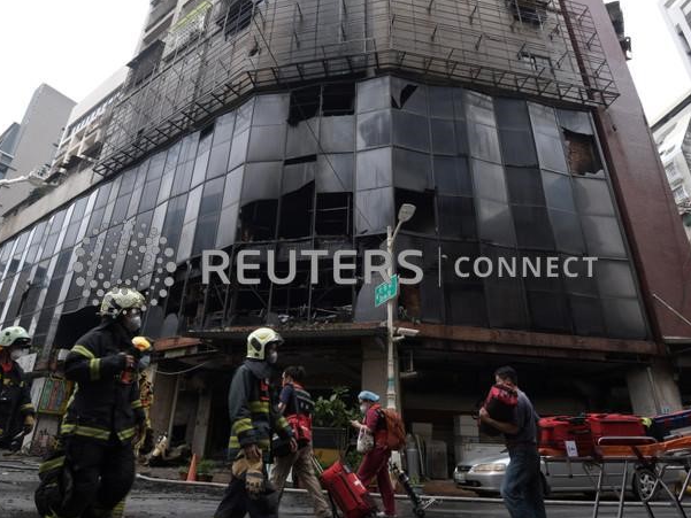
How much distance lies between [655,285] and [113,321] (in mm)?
18868

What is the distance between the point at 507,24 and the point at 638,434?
22.5 metres

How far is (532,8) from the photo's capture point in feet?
76.9

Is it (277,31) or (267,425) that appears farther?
(277,31)

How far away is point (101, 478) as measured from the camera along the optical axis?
3394 mm

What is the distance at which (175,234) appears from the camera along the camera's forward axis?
18.9 m

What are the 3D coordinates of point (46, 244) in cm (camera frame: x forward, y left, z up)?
(2791, 1821, 91)

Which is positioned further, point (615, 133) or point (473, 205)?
point (615, 133)

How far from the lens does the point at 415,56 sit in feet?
64.6

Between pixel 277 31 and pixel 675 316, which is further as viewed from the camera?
pixel 277 31

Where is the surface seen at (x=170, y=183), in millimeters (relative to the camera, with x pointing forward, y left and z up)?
(20965, 7934, 3438)

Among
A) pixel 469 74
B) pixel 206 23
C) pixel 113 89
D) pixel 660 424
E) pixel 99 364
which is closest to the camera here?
pixel 99 364

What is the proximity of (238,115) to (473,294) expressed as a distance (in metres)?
12.3

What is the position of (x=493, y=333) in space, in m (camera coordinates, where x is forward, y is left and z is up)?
(14.57, -4.59, -2.32)

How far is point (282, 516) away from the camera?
6.11 metres

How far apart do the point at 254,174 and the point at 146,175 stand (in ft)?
27.6

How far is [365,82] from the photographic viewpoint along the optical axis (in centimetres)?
1895

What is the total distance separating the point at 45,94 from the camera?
68.5 metres

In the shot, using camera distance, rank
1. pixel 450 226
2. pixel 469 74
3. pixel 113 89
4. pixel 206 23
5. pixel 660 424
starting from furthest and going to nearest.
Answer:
pixel 113 89
pixel 206 23
pixel 469 74
pixel 450 226
pixel 660 424

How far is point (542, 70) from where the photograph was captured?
20921mm

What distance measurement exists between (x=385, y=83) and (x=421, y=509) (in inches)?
630

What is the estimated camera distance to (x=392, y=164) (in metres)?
16.4

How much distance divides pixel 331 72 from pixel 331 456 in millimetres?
14953
